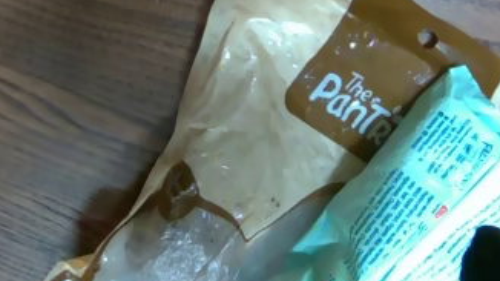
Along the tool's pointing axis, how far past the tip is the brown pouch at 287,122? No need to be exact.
~9 centimeters
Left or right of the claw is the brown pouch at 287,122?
right
